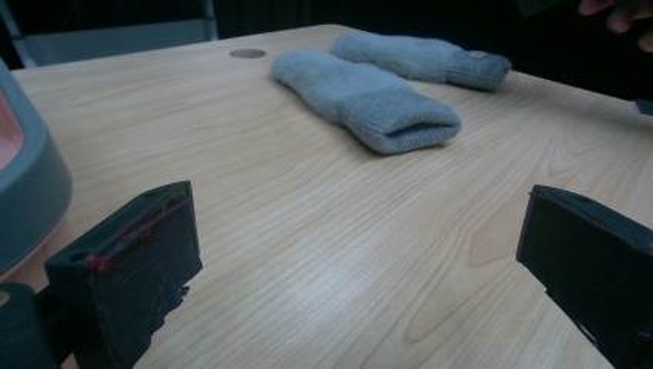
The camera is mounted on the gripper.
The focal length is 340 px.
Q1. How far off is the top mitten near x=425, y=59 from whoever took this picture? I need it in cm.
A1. 39.3 centimeters

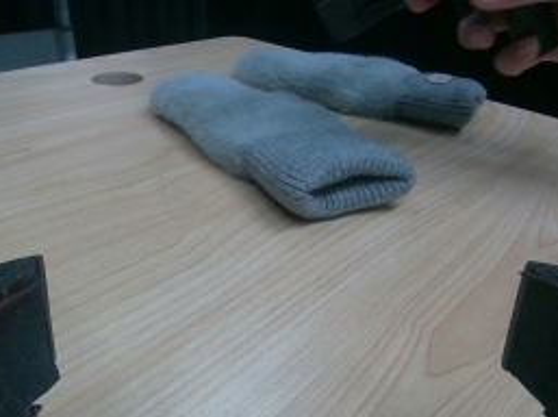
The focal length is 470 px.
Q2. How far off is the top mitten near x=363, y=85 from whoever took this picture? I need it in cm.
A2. 39.6 centimeters

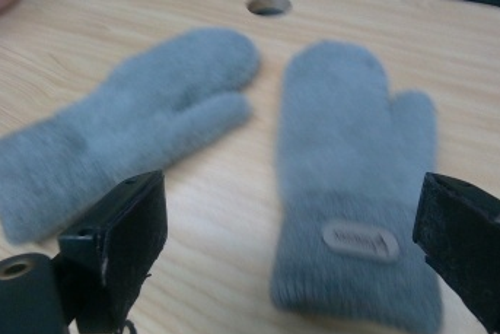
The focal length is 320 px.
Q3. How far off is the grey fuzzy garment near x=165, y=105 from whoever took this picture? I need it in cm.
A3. 22.3 centimeters

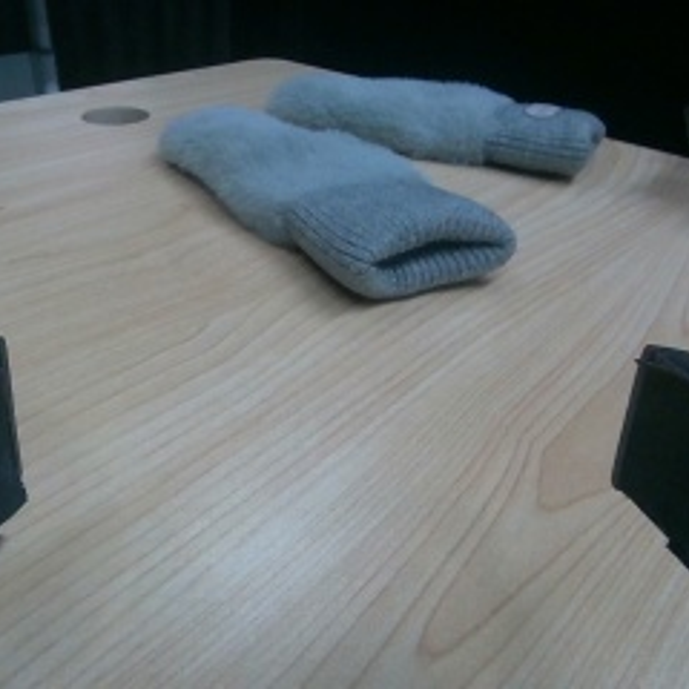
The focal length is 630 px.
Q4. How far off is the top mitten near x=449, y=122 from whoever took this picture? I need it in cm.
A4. 39.3 centimeters

